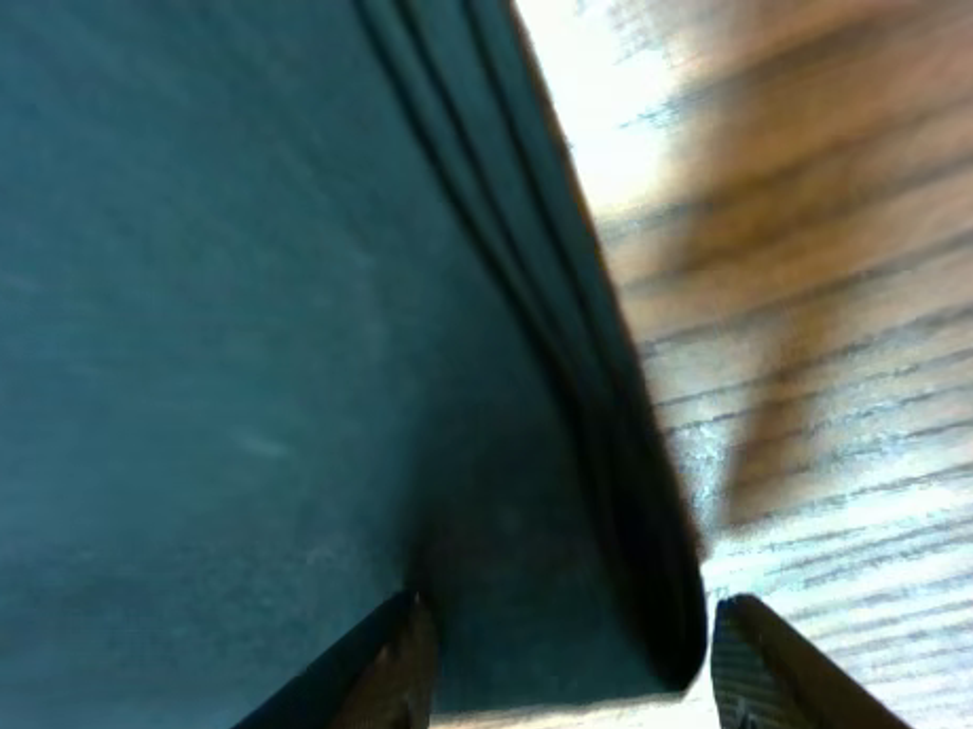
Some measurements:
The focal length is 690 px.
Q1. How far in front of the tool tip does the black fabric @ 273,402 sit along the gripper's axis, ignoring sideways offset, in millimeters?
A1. The black fabric @ 273,402: 21 millimeters.

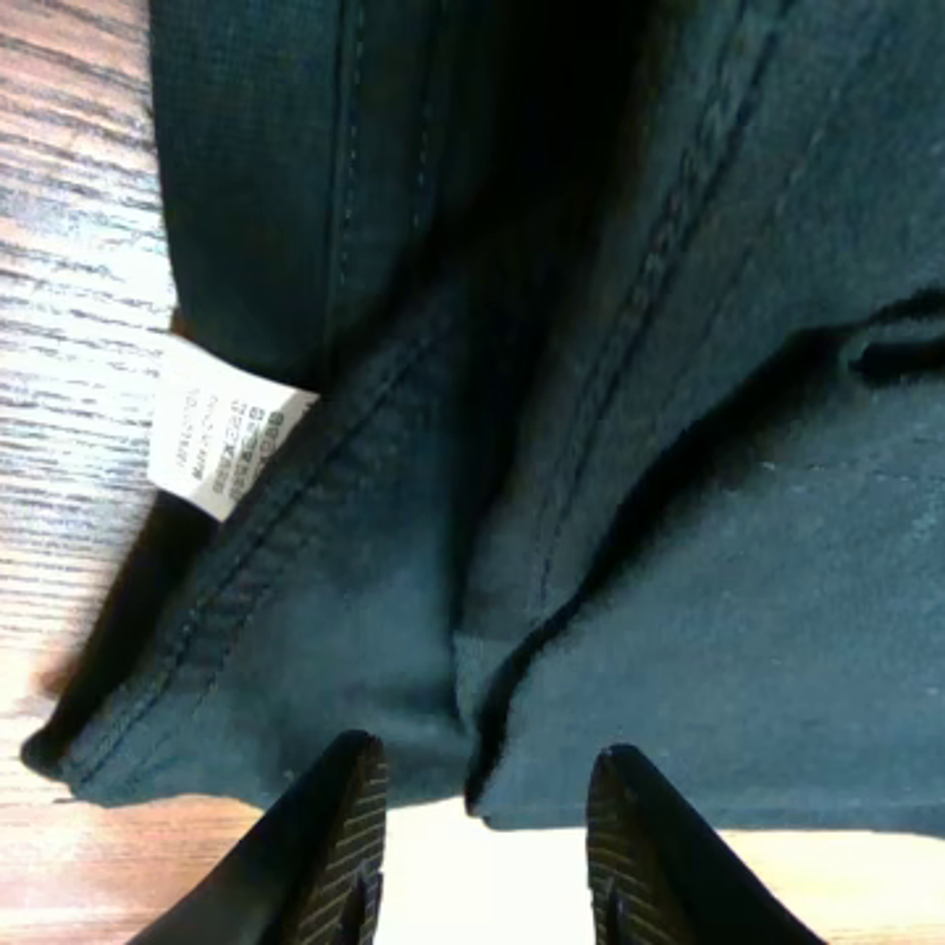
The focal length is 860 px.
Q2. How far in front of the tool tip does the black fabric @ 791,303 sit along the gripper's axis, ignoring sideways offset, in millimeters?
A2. The black fabric @ 791,303: 26 millimeters.

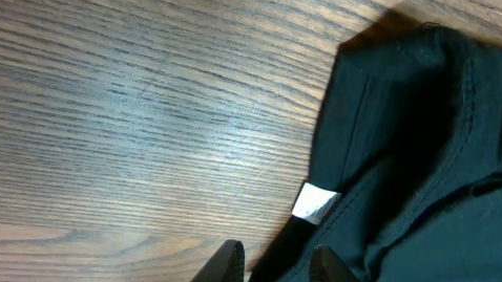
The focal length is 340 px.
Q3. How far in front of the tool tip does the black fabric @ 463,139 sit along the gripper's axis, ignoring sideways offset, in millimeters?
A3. The black fabric @ 463,139: 57 millimeters.

